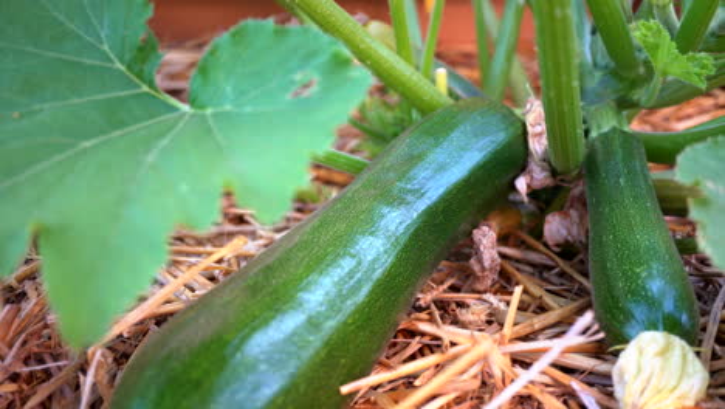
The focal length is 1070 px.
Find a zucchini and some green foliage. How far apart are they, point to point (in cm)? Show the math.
Zucchini: at (632, 247), depth ~ 62.3 cm
Green foliage: at (671, 54), depth ~ 61.8 cm
Offset in the image plane ~ 11.4 cm
Depth offset = 62.3 - 61.8 = 0.5 cm
Distance = sqrt(offset in the image plane**2 + depth offset**2) = sqrt(11.4**2 + 0.5**2) = 11.4 cm
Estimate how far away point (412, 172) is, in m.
0.649
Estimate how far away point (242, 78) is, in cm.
56.4
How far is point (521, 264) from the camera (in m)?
0.743
